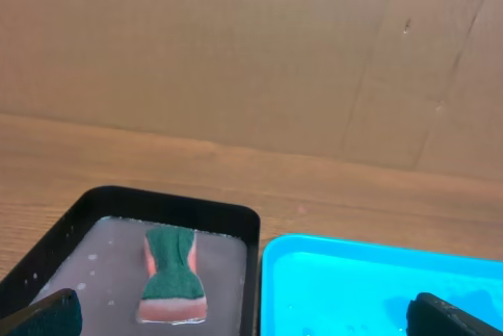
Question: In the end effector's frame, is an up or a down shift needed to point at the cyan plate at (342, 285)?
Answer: down

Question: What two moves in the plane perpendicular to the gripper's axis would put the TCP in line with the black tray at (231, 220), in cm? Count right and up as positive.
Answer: -1.6, -12.1

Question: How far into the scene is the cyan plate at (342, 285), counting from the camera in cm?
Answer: 33.7

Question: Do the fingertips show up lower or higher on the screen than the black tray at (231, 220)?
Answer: lower

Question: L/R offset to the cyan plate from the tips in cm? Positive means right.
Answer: 9.7

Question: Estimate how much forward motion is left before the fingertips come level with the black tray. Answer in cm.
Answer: 24.6

